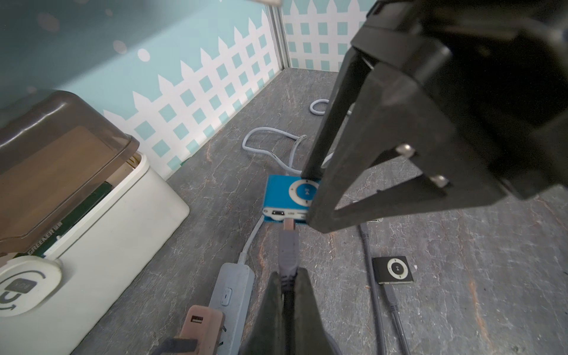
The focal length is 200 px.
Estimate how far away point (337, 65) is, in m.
0.625
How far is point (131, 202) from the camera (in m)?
0.270
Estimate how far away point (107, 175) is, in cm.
24.0
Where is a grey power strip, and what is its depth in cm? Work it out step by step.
Position in the image: (235, 279)
Opposite edges: (208, 304), (246, 312)
Apparent span = √((246 - 208)² + (312 - 304)²) = 39 px
Physical span ≈ 4.8 cm
Distance from the camera = focal length × physical span / apparent span = 200 × 4.8 / 39 = 24.6 cm
